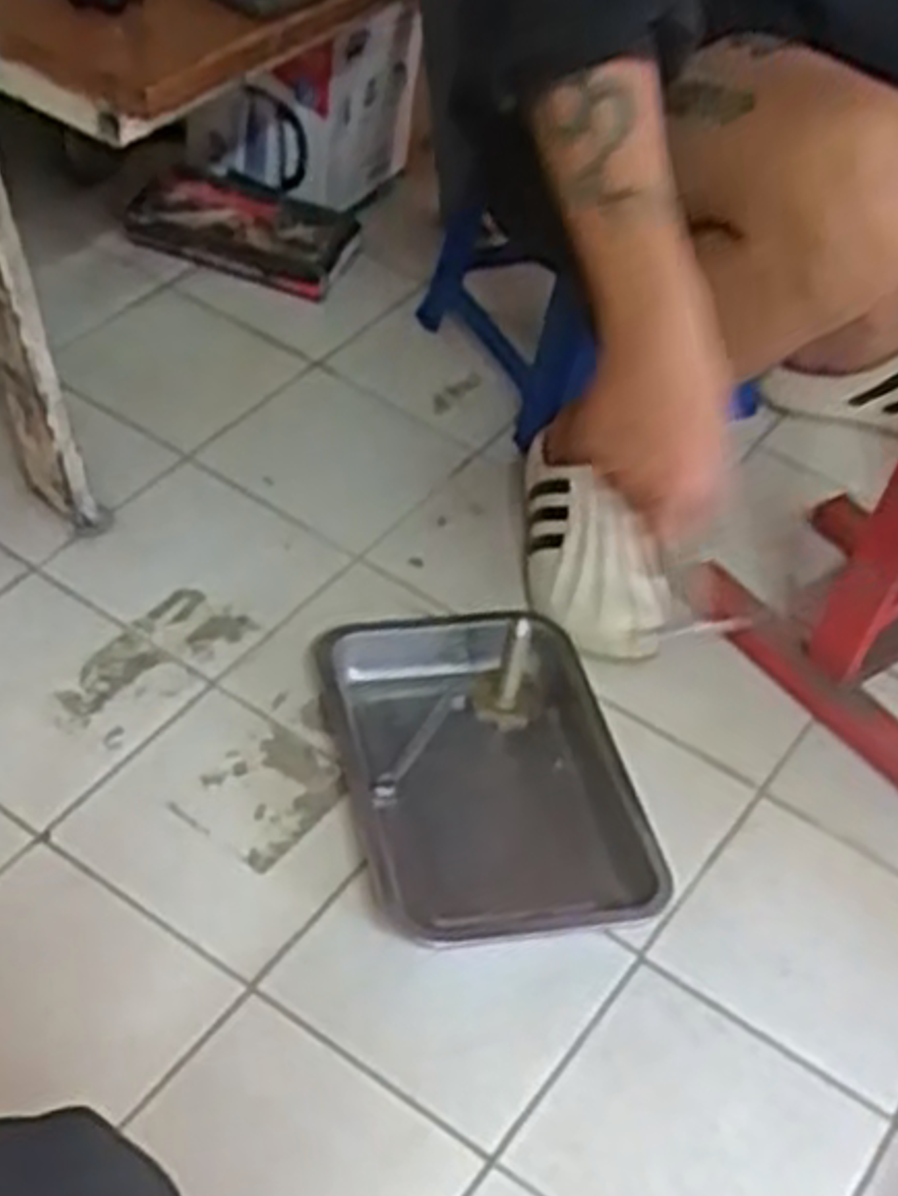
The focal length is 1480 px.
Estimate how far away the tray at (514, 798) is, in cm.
113.8
